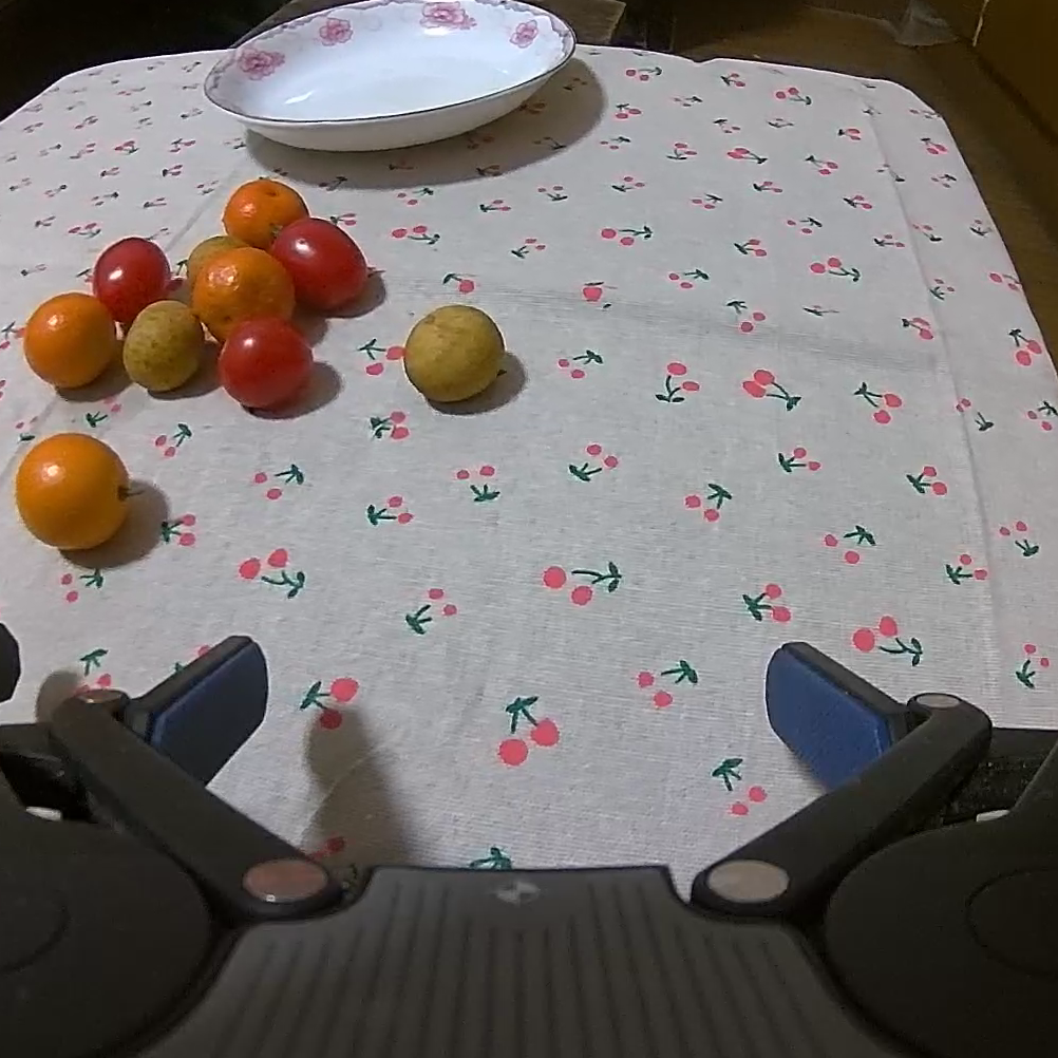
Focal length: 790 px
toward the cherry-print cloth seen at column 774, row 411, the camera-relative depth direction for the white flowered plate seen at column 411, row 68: closer
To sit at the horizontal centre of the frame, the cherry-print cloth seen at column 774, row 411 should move left.
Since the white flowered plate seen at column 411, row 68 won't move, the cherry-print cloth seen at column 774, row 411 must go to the left in the image to meet it.
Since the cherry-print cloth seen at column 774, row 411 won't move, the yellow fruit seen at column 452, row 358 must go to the right in the image to meet it.
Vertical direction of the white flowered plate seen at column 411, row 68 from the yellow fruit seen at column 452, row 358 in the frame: up
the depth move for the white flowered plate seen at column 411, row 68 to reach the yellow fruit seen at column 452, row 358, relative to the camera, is closer
